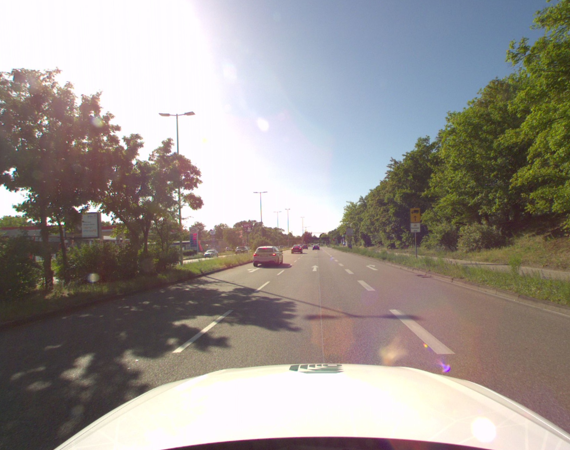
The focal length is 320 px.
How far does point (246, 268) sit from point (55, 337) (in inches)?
615

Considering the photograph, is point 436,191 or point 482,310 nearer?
point 482,310

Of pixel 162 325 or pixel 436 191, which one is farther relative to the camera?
pixel 436 191

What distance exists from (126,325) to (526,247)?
18.1m

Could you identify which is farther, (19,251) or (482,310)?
(19,251)

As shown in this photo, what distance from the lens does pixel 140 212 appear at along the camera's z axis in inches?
554

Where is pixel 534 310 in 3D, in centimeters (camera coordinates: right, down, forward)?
(545, 184, 647)

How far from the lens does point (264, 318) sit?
22.3ft

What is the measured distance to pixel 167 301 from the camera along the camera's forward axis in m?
9.41

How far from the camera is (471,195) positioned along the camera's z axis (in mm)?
24355

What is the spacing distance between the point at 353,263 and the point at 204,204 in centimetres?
1256

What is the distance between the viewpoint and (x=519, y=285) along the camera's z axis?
8.30m

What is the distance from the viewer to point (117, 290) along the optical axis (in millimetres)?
10383

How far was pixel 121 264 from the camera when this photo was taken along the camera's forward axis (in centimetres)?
1281

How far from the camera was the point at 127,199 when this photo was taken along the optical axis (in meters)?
15.5

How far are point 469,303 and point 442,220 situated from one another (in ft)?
65.0

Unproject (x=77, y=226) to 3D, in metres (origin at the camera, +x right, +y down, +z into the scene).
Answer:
(-7.30, 0.07, 12.19)

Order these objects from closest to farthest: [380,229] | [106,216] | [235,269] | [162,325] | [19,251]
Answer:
1. [162,325]
2. [19,251]
3. [106,216]
4. [235,269]
5. [380,229]

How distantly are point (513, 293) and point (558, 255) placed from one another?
8.07 m

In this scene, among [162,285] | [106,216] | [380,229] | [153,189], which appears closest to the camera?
[162,285]

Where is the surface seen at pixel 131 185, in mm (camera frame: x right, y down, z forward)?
(-6207, -1575, 13936)

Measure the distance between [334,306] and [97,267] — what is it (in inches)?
368

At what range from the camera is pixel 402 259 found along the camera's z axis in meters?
20.3
